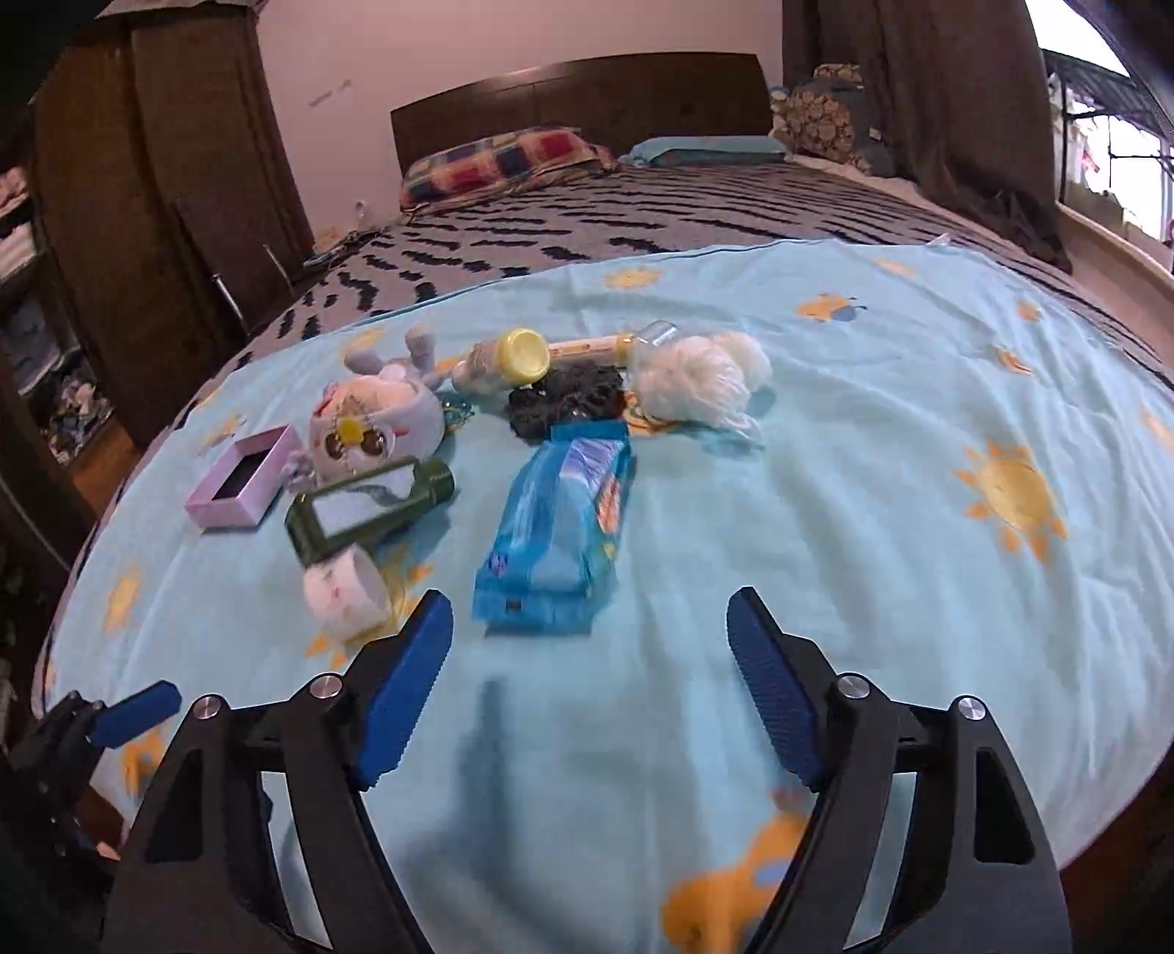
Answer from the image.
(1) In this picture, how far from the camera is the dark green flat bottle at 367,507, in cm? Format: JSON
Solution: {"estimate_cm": 17.0}
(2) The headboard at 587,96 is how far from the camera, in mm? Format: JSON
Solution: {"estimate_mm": 1223}
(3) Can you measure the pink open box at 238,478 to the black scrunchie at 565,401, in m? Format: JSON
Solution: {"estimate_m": 0.252}
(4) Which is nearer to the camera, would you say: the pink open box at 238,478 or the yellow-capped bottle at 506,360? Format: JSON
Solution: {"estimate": "yellow-capped bottle"}
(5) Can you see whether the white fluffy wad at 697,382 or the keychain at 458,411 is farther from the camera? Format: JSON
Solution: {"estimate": "keychain"}
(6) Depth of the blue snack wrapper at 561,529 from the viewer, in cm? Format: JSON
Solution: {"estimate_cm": 15.9}
